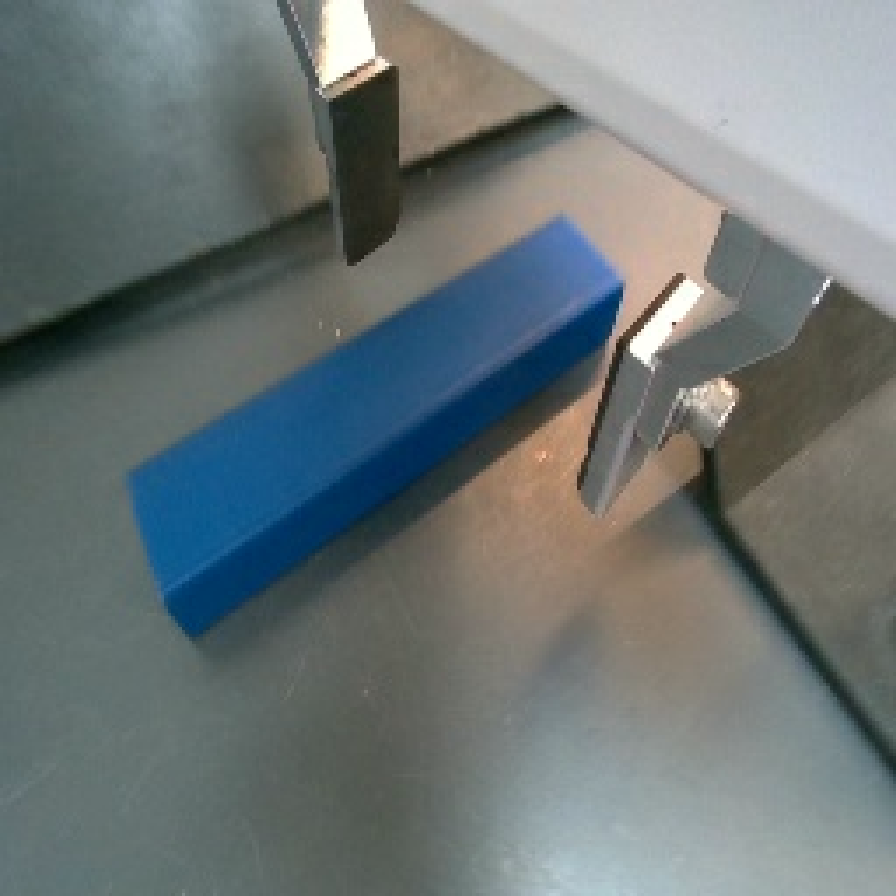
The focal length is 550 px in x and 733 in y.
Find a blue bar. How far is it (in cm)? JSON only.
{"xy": [232, 509], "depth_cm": 13.5}
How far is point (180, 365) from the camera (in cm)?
18.2
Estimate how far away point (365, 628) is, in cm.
14.3
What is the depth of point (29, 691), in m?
0.134
